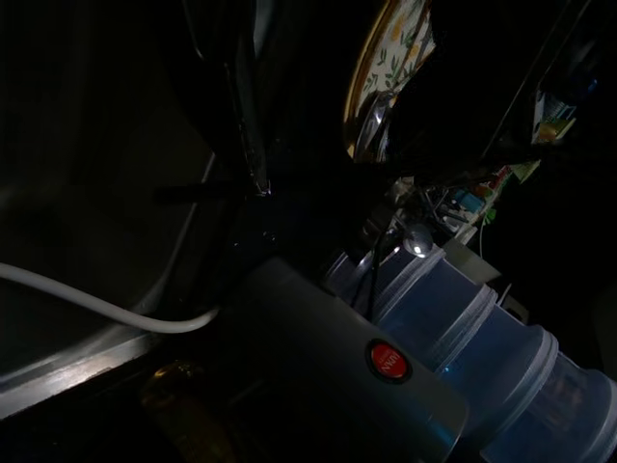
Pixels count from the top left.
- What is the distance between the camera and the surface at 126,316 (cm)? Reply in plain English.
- Roughly 33.4 centimeters from the viewpoint.
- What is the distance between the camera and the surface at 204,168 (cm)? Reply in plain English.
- Roughly 30.4 centimeters from the viewpoint.
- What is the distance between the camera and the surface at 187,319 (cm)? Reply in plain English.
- Roughly 37.3 centimeters from the viewpoint.
